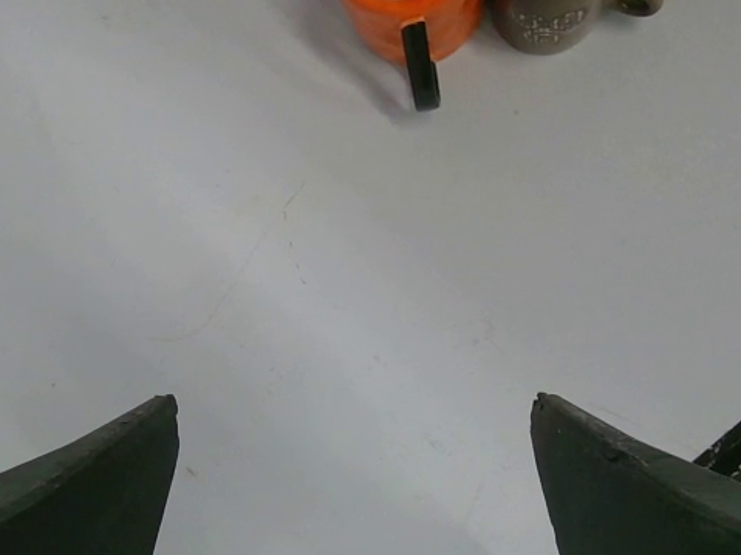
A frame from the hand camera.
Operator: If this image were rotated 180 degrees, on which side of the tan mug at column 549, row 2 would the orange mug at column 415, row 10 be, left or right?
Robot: right
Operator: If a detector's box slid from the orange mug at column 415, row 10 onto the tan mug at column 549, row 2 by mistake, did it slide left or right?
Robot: right
